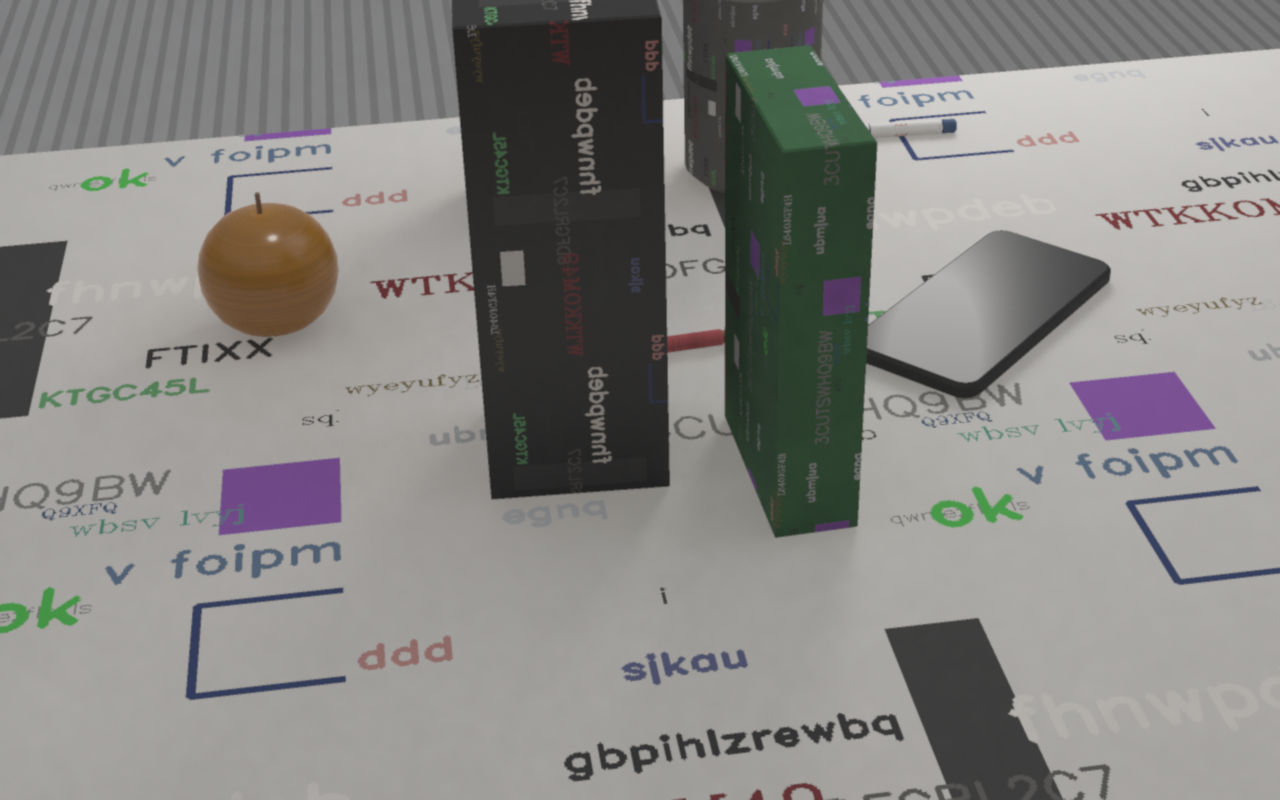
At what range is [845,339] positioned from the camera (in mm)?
707

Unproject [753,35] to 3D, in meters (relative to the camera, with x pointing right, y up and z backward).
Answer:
(0.058, 0.185, -0.948)

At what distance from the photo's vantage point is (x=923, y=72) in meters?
3.101

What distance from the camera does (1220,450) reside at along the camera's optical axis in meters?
0.798

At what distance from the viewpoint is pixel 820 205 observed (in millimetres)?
674

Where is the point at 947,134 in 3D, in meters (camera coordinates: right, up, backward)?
(0.175, 0.151, -1.064)

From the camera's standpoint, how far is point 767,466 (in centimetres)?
75.1

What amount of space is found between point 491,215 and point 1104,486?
0.281 metres

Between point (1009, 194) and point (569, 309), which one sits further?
point (1009, 194)

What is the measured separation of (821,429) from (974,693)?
12.0 cm

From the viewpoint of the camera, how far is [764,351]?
2.394 ft

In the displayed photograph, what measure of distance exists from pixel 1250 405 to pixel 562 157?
1.112 feet

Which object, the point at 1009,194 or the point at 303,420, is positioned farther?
the point at 1009,194

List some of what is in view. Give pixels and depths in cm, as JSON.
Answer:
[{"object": "box", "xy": [567, 240], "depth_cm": 71.6}]

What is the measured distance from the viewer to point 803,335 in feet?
2.306

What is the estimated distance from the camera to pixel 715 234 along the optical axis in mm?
970

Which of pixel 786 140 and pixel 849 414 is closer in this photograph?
pixel 786 140

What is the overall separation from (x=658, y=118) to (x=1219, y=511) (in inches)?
11.15
